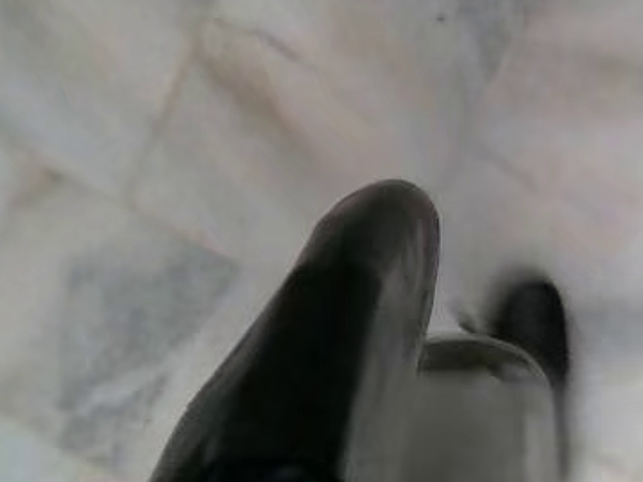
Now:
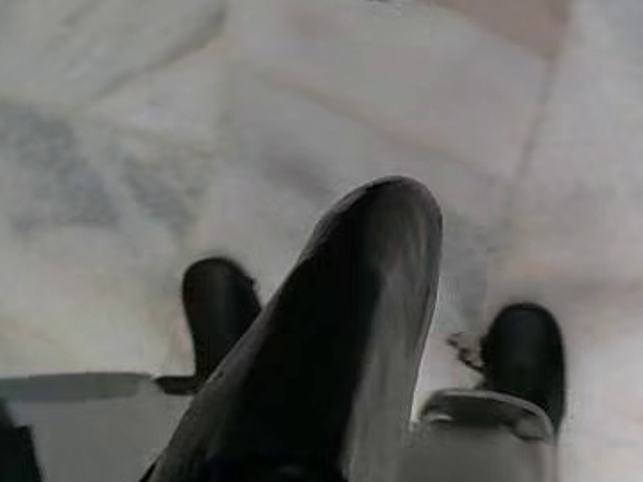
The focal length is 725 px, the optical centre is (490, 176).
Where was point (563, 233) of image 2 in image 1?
[597, 5]
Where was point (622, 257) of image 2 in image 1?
out of view
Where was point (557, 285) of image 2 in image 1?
[581, 54]
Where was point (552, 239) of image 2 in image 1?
[585, 9]
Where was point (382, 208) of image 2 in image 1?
on the gripper
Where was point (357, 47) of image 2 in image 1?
out of view
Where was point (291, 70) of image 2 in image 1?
out of view
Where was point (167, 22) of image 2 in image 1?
out of view
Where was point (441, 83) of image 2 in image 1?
out of view
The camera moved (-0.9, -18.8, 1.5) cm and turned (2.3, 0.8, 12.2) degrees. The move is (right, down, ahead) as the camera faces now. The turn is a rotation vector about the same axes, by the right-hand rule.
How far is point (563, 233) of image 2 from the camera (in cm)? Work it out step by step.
Match in image 1: (597, 5)
Lens distortion: small
With the camera's turn undone = (597, 5) rotated by (-2.3, -0.8, -12.2) degrees = (551, 18)
Parallax in y = 18 - 233 = -215 px
Pixels from centre = 18 - 176 = -158 px
Depth = (focal length × move down - pixels from centre × move ahead) / parallax = (725 × (-18.8) - (-158) × 1.5) / (-215) = (-13630 - (-237)) / (-215) = -13393 / (-215) = 62.3 cm
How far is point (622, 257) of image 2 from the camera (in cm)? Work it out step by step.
Match in image 1: out of view, so can't triangulate
Depth ≈ 61.5 cm
